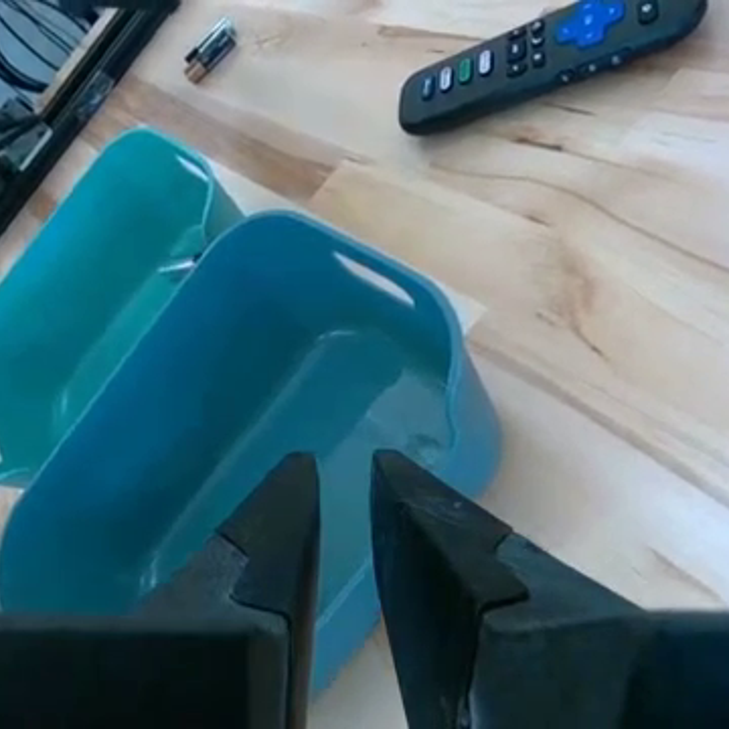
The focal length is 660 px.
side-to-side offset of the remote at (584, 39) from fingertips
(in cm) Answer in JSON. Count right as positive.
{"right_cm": 12.7}

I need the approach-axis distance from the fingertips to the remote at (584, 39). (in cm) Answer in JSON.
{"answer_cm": 23.1}

